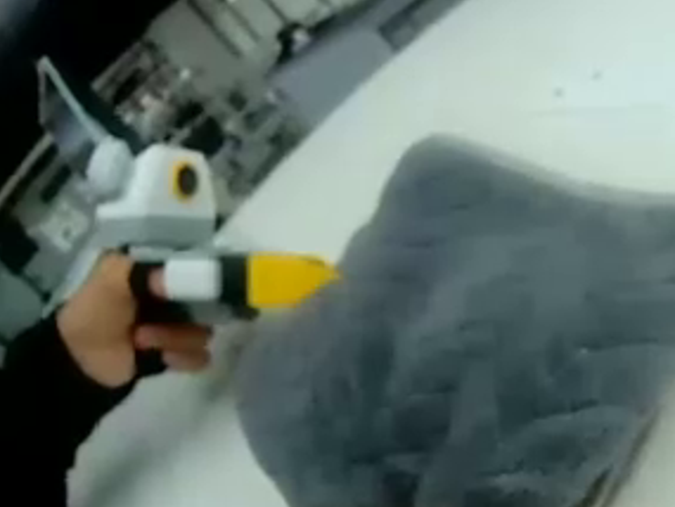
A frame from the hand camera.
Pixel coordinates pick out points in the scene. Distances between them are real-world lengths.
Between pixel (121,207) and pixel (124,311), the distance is 64 mm.
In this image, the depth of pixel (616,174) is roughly 237 mm.
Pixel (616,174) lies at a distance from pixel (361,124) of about 423 mm.
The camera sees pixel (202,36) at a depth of 5794 mm.
